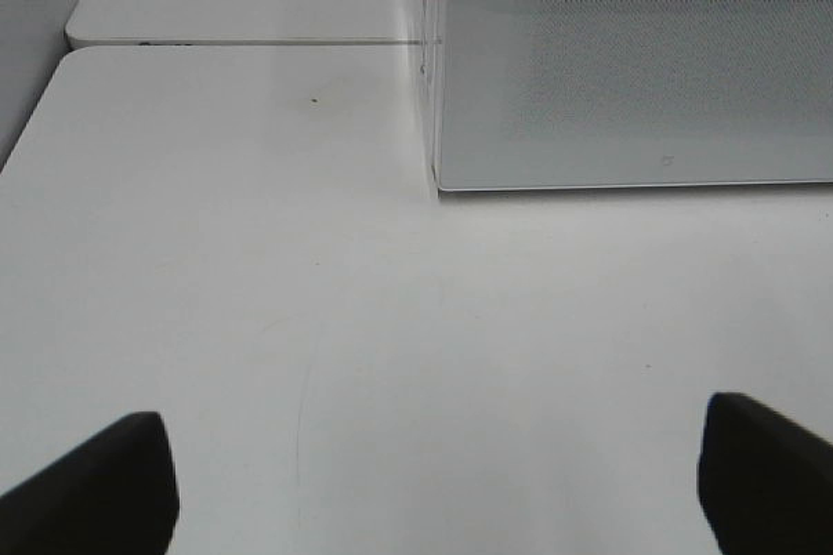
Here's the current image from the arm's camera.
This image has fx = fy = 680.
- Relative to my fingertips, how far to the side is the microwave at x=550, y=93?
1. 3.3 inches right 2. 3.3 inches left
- 1
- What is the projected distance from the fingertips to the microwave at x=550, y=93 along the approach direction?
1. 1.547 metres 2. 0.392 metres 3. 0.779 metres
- 2
